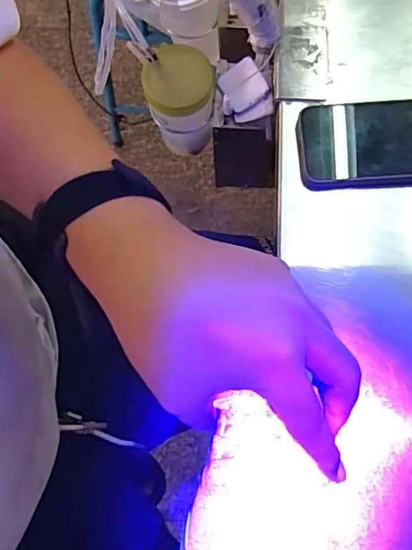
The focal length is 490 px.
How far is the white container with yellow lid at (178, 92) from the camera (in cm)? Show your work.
Edges: (178, 44), (178, 154)
True span ≈ 12.9 cm
Apparent span = 154 - 44 = 110 px
Distance = focal length × true span / apparent span = 490 × 12.9 / 110 = 57.5 cm
